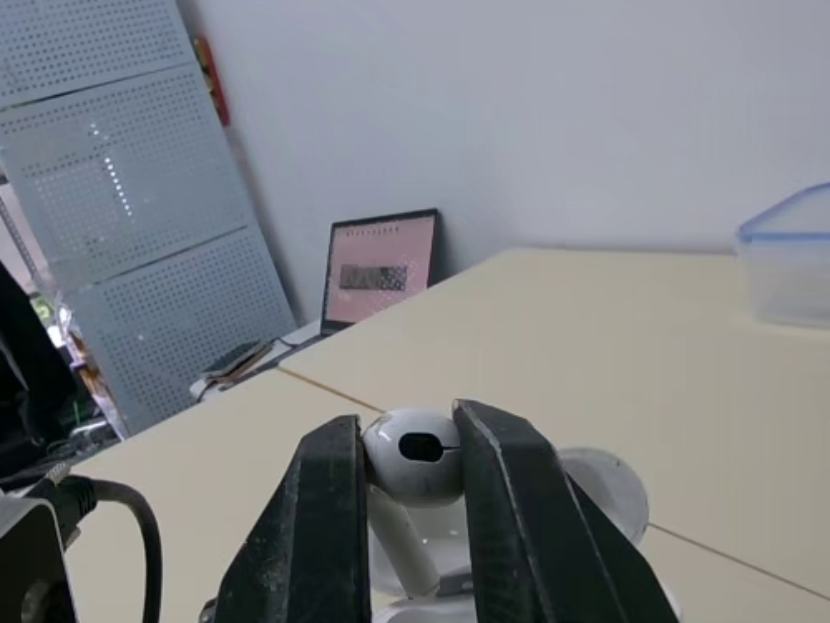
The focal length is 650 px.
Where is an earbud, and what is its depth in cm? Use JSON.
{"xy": [410, 446], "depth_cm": 9.7}
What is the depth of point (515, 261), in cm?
89.1
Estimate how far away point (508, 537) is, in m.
0.07
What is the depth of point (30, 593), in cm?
12.4
